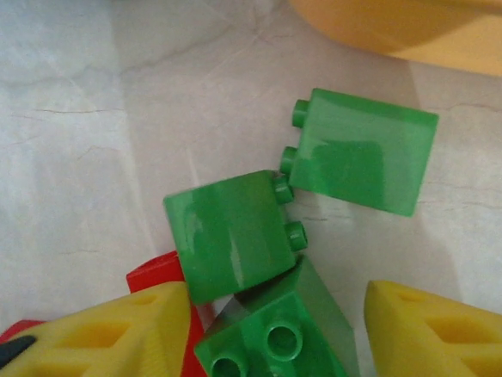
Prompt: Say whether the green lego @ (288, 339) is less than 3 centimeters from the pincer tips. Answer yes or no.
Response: yes

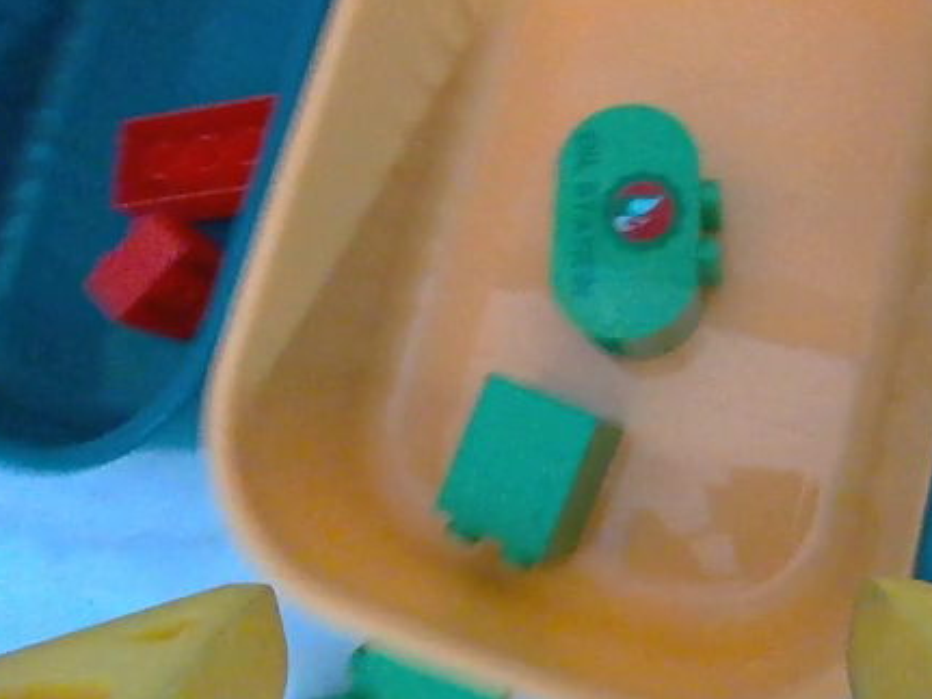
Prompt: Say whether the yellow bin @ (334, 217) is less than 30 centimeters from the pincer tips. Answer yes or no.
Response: yes

